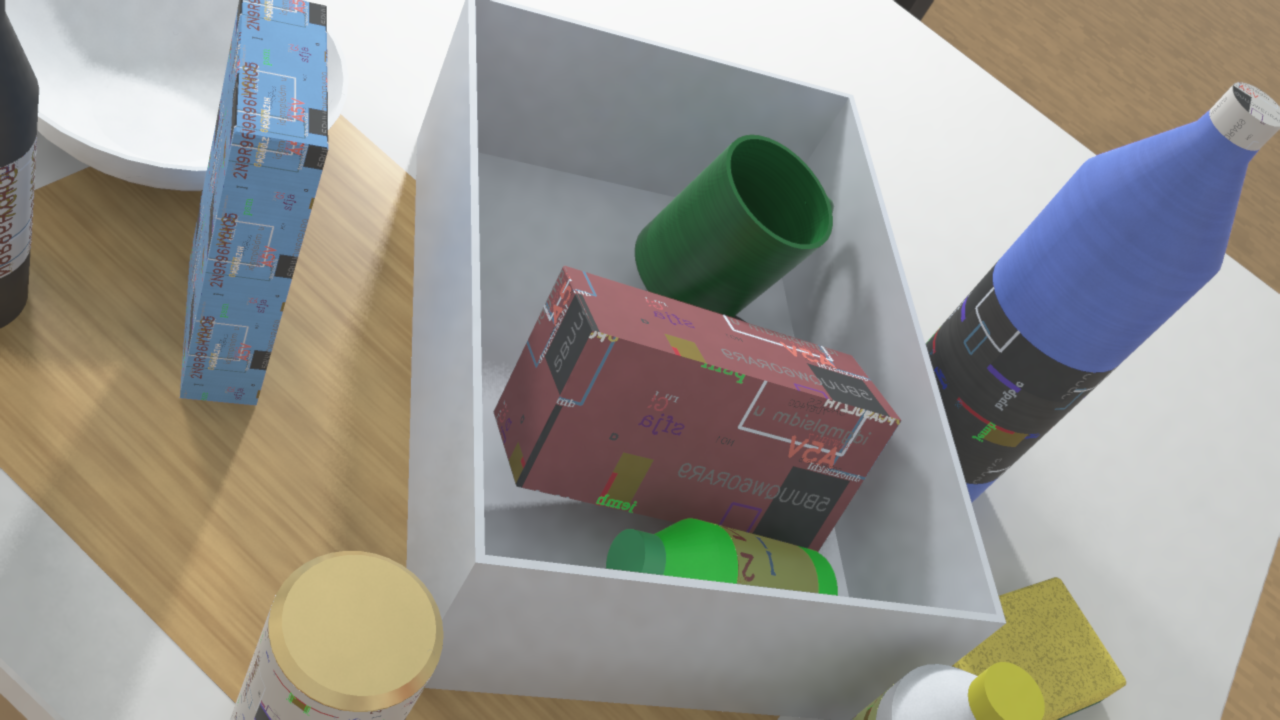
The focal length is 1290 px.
distant one of the bottle near 1092,281, point 778,189 ... point 778,189
distance between the box near 688,414 and the mug near 726,238 (mm) ... 132
sensor-to-point 29,283 distance (mm) ... 663
depth reading for point 517,188 (mm) ... 842
measured depth of point 1002,640 (mm) ... 731
the mug near 726,238 depth (mm) ... 727
depth of the box near 688,414 (mm) ... 640
